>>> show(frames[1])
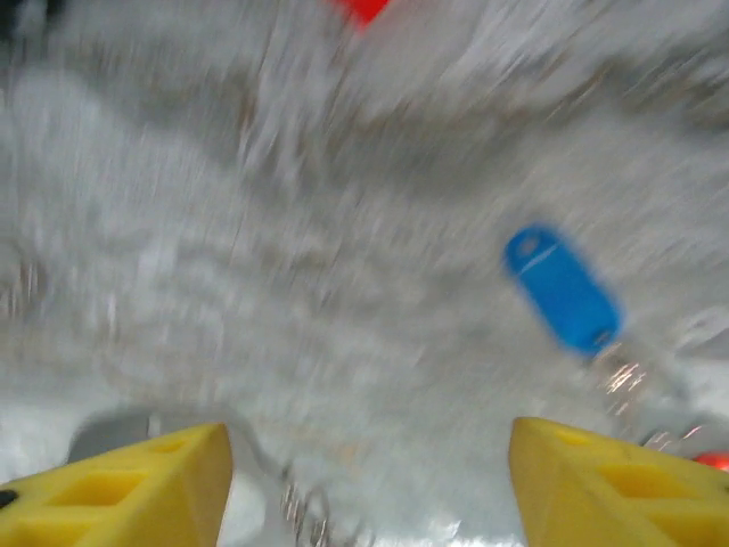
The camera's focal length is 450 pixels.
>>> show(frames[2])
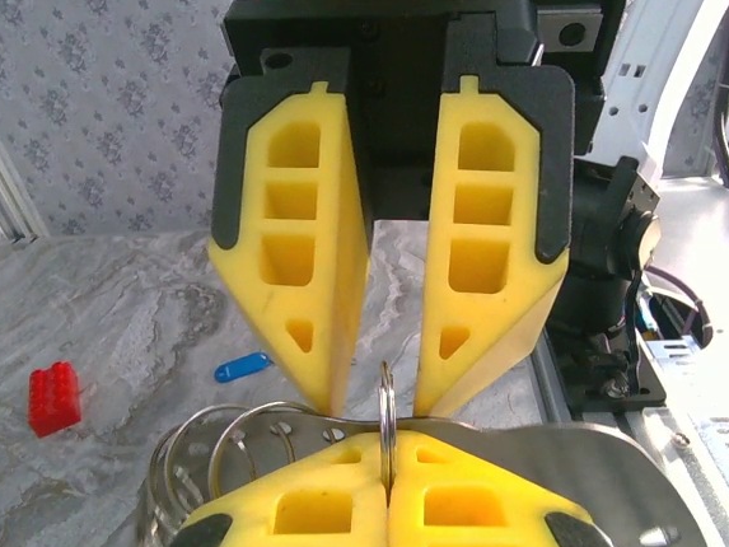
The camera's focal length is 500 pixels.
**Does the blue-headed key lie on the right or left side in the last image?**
left

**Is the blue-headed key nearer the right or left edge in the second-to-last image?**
right

